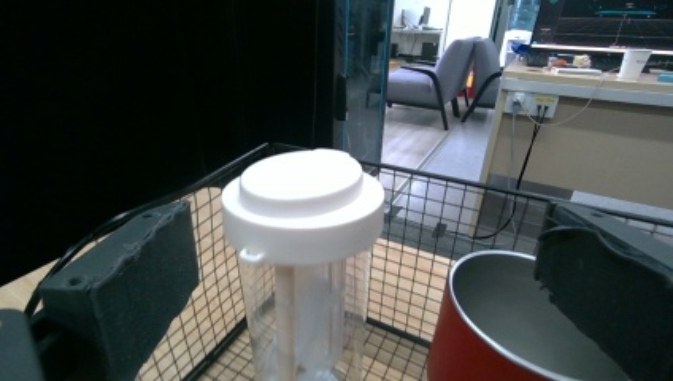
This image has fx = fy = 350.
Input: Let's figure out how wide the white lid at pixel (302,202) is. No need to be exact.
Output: 3 in
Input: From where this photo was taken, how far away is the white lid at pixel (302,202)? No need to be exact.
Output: 6 in
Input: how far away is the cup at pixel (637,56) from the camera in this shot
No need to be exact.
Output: 46 in
